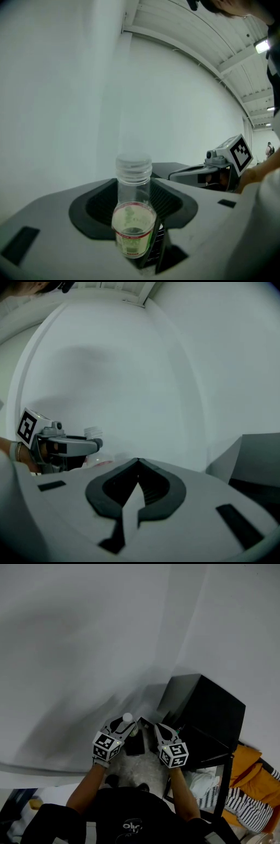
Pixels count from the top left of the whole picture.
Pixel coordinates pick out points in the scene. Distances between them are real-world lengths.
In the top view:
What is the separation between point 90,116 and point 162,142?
0.61m

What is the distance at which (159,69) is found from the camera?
777mm

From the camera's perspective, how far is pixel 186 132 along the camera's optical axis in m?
0.83

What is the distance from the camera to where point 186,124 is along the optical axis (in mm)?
838

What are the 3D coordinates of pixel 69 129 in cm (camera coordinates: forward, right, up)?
(44.6, -47.5, 7.3)

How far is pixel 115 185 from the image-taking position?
84mm

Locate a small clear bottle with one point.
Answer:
(133, 224)

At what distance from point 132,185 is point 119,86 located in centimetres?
71.5

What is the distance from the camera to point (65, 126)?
43.6 cm

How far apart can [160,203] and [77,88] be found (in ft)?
2.51

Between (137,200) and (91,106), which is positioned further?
(91,106)

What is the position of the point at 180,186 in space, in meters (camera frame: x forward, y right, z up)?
(0.068, 0.038, -0.043)

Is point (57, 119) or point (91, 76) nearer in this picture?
point (57, 119)

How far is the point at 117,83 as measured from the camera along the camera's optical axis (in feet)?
1.89

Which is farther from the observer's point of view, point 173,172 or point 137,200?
point 173,172

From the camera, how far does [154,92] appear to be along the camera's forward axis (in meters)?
0.73

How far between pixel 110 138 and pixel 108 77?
0.51 meters

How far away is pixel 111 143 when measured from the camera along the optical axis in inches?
21.32
